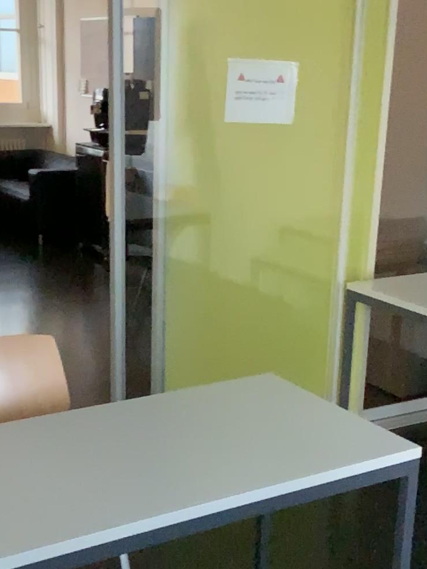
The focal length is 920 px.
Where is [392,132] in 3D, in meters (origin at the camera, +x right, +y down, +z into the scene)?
(0.83, -0.71, 4.33)

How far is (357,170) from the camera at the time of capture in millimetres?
3740

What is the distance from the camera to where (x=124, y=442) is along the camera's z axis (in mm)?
2128

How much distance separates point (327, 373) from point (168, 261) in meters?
0.96

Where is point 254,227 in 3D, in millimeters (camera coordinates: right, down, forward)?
(160, -225, 3618)

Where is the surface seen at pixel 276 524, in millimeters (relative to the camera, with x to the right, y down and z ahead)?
(224, 862, 3270)

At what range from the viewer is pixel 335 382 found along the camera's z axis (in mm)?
3974

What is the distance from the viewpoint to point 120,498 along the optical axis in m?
1.85

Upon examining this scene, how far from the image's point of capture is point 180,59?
3280 mm

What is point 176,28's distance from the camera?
3.25 metres

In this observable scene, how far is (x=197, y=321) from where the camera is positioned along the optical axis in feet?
11.7

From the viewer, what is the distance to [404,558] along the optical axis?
88.9 inches

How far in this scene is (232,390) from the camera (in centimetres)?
249
